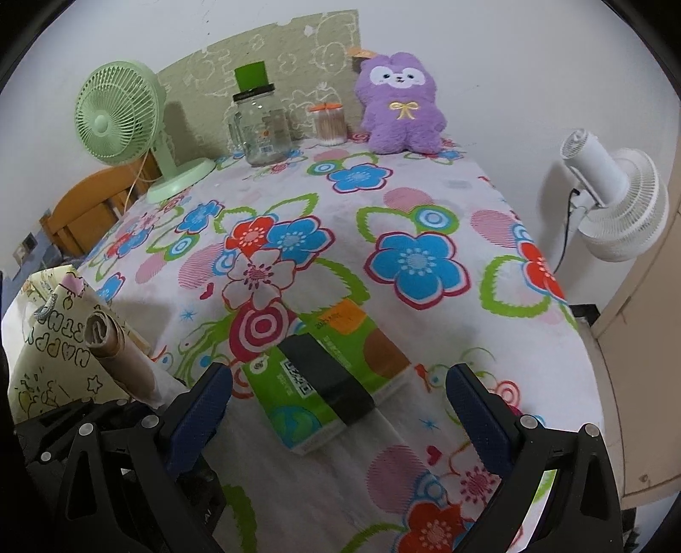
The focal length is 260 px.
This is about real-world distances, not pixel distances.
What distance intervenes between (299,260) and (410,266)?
9.0cm

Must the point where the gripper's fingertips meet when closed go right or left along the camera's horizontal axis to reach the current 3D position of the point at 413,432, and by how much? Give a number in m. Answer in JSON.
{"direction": "right", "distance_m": 0.037}

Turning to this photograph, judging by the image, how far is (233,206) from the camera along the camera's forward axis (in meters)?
0.31

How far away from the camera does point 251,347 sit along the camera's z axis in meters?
0.16

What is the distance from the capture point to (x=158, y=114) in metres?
0.28

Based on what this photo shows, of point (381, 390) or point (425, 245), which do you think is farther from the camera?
point (425, 245)

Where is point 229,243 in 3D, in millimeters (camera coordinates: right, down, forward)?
(-112, -50, 250)

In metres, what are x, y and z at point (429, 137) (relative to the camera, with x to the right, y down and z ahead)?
(0.138, -0.233, 0.331)

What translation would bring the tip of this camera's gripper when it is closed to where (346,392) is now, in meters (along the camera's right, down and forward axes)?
(0.002, 0.009, -0.017)

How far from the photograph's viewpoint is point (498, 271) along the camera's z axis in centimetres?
17.8

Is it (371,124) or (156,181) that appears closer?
(371,124)

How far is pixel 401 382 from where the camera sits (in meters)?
0.12

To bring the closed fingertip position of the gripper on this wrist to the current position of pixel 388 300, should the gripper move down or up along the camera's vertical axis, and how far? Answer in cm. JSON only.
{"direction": "up", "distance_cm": 3.1}

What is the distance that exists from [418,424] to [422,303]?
0.08 meters

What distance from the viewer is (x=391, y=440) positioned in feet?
0.38

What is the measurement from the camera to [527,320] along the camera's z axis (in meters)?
0.14

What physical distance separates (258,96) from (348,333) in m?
0.39

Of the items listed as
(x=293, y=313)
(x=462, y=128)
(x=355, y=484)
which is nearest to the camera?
(x=355, y=484)

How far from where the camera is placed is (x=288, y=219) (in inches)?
10.28

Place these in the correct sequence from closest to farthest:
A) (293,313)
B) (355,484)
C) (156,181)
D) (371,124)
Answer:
(355,484) → (293,313) → (371,124) → (156,181)

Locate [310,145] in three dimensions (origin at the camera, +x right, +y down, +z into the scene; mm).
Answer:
(-53, -280, 444)

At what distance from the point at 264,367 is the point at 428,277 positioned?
0.13m

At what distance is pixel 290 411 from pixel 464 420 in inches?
2.94

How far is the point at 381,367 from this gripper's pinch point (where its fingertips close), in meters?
0.02

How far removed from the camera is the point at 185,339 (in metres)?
0.17

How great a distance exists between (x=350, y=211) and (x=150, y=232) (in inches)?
12.09

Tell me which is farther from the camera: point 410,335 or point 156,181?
point 156,181
